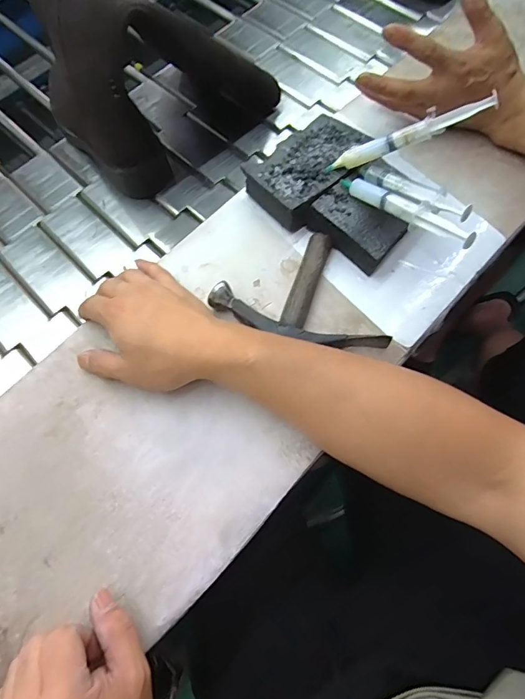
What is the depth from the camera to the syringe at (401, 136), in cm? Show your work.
Edge pixels: (327, 171), (496, 92)
Physical span parallel to the image plane ≈ 17.6 cm
Apparent span = √((496 - 327)² + (171 - 92)²) = 187 px
Focal length ≈ 410 px
Depth = focal length × physical span / apparent span = 410 × 17.6 / 187 = 38.6 cm
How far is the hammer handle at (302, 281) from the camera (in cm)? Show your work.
Edge pixels: (323, 234), (290, 326)
Physical span parallel to the image plane ≈ 9.8 cm
Apparent span = √((323 - 290)² + (326 - 234)²) = 98 px
Depth = focal length × physical span / apparent span = 410 × 9.8 / 98 = 41.0 cm
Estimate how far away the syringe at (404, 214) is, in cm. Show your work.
Edge pixels: (344, 182), (474, 241)
Physical span parallel to the image plane ≈ 13.1 cm
Apparent span = √((474 - 344)² + (241 - 182)²) = 143 px
Depth = focal length × physical span / apparent span = 410 × 13.1 / 143 = 37.6 cm
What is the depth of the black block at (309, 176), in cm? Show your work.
Edge pixels: (335, 119), (266, 212)
Physical span parallel to the image plane ≈ 12.6 cm
Apparent span = √((335 - 266)² + (212 - 119)²) = 116 px
Depth = focal length × physical span / apparent span = 410 × 12.6 / 116 = 44.5 cm
